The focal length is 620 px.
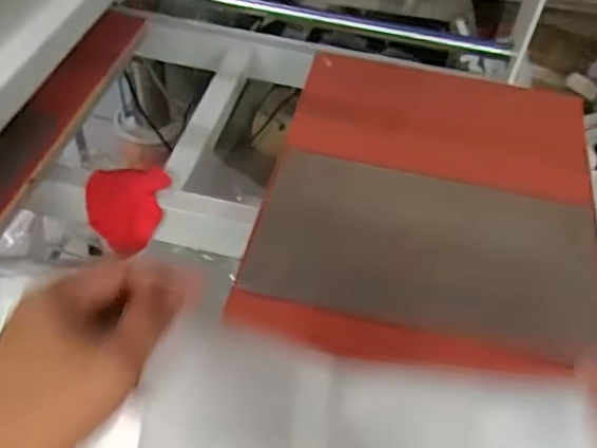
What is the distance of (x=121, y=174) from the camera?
2.866ft

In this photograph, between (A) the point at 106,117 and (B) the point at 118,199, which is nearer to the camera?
(B) the point at 118,199

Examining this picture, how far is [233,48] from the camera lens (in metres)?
1.088

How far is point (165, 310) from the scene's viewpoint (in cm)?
32.4

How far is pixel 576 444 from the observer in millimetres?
317

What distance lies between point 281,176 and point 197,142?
242mm

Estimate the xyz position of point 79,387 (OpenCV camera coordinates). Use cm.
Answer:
(-9.6, 7.2, 27.4)

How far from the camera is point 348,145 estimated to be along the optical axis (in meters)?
0.931

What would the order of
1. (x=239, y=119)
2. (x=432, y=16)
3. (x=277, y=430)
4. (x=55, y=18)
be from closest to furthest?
(x=277, y=430), (x=55, y=18), (x=432, y=16), (x=239, y=119)

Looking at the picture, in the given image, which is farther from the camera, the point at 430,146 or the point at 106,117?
the point at 106,117

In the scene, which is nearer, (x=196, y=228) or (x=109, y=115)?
(x=196, y=228)

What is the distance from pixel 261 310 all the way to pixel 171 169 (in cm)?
35.3

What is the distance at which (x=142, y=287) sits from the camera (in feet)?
1.068

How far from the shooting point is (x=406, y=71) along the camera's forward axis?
3.095 feet

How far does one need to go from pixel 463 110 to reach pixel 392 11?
43.5 cm

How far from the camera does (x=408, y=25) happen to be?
1.283 m

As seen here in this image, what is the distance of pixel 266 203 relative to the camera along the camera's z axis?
74.6 cm

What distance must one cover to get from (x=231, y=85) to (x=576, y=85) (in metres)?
1.151

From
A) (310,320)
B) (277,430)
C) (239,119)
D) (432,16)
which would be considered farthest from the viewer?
(239,119)

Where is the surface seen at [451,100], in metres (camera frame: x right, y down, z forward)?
(0.225, -0.180, 0.913)

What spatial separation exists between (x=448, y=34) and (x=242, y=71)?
464mm

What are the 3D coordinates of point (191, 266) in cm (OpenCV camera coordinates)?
(-17.2, 6.9, 100.2)

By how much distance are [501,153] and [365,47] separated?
77.8cm
